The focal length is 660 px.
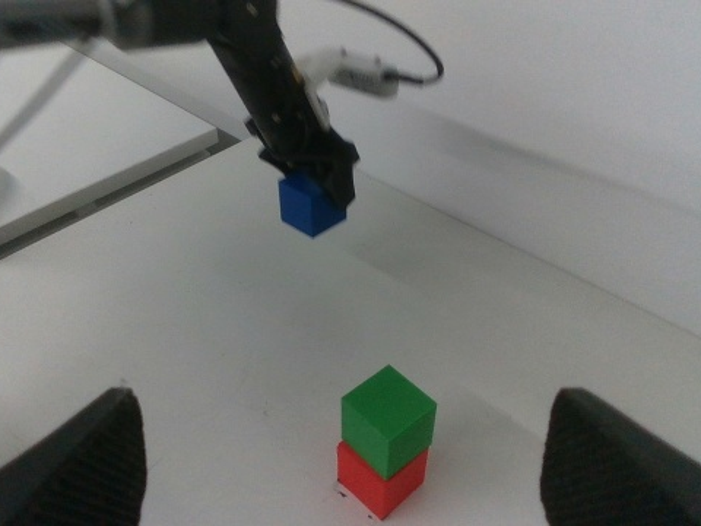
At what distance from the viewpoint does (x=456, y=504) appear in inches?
21.34

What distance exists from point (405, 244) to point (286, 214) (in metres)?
0.190

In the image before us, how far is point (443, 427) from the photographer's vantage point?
1.971ft

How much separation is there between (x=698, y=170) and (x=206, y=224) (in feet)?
1.734

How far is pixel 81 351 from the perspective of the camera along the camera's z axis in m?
0.652

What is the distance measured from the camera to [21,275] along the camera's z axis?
2.405 ft

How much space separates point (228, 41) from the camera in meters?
0.490

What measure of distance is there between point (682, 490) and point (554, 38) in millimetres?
622

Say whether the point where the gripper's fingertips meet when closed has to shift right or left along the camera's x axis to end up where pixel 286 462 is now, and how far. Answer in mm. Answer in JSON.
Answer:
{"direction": "left", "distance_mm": 53}

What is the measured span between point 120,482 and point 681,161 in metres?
0.623

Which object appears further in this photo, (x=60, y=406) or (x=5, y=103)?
(x=5, y=103)

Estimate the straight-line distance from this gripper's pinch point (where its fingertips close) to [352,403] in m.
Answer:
0.361

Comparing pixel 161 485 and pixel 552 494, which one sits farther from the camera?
pixel 161 485

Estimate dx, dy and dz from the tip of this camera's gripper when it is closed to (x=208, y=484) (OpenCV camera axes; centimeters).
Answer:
(-11.7, 15.2, 42.5)

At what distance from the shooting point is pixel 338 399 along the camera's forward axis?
2.029ft

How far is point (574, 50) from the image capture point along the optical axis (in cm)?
63.3

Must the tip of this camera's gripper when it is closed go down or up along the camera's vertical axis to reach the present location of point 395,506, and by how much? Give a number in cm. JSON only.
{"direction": "down", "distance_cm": 16.1}

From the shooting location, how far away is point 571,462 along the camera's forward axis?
0.111 metres

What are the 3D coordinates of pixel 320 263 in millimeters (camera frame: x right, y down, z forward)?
(-35, 1, 768)

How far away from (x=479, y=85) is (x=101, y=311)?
472 millimetres

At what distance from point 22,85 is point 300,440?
0.840 meters

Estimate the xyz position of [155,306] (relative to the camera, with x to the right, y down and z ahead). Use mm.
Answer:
(-212, 47, 703)

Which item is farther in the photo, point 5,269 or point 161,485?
point 5,269

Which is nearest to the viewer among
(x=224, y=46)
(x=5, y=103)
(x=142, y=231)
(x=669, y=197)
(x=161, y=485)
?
(x=224, y=46)

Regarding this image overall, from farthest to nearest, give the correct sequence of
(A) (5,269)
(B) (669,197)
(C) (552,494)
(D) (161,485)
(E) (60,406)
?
(A) (5,269)
(B) (669,197)
(E) (60,406)
(D) (161,485)
(C) (552,494)

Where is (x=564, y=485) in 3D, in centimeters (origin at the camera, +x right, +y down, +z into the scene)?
(3.5, 3.7, 11.3)

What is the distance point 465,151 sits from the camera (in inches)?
30.35
